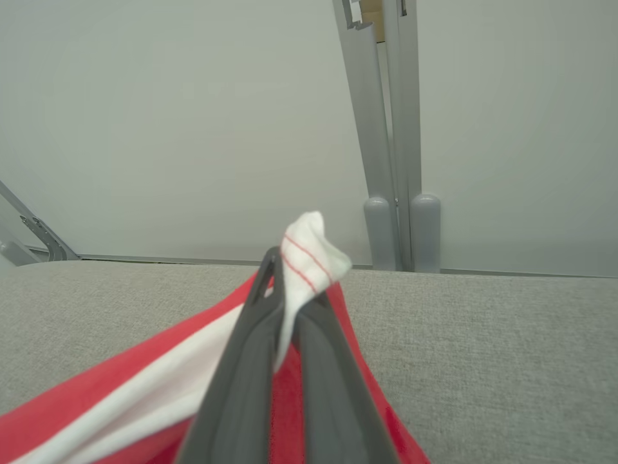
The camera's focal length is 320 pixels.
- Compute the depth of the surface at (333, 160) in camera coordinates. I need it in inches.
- 18.2 inches
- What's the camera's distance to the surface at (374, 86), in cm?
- 38.4 centimeters
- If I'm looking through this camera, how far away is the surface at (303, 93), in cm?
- 40.6 centimeters
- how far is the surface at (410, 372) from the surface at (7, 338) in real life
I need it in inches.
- 14.6 inches
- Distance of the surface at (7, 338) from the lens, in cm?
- 28.1 centimeters
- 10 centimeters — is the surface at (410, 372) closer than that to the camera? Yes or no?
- No
